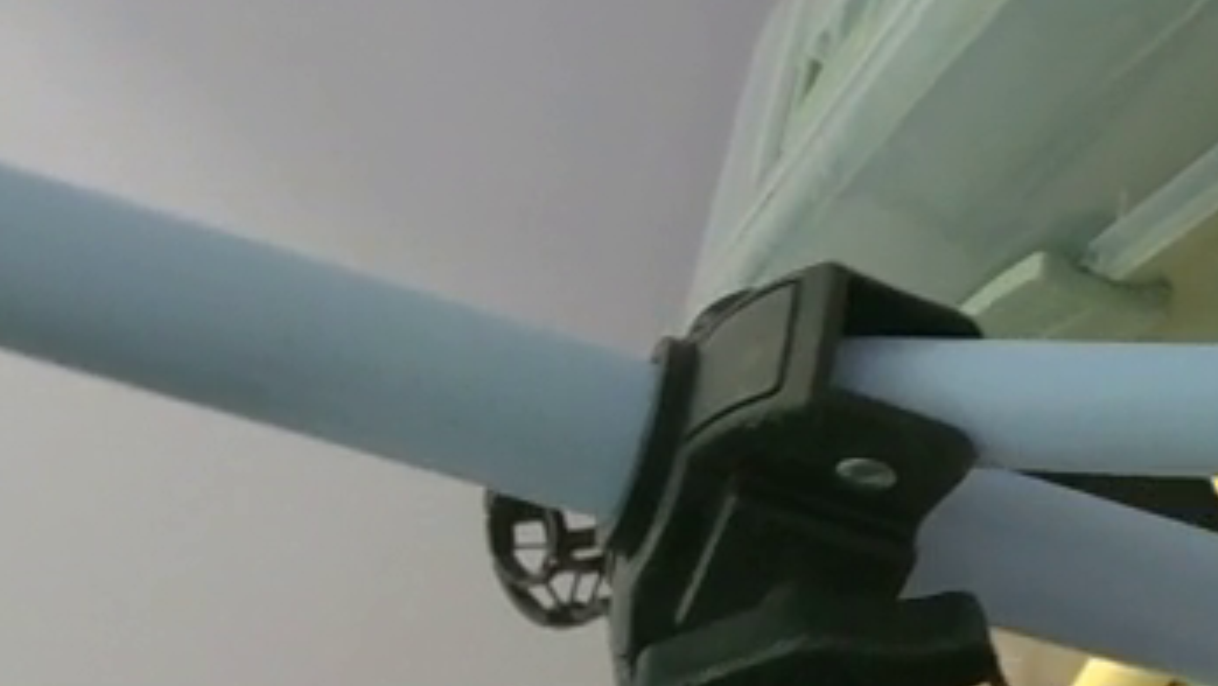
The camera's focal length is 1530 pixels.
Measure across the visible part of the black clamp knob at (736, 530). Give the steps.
Real size ~ 3.4 cm
Endpoints: (609, 539), (923, 519)
Size in the image = sqrt((923 - 609)**2 + (539 - 519)**2) = 315 px
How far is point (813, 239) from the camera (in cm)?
58.2
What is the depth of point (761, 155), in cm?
65.2
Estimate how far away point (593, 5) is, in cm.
87.3
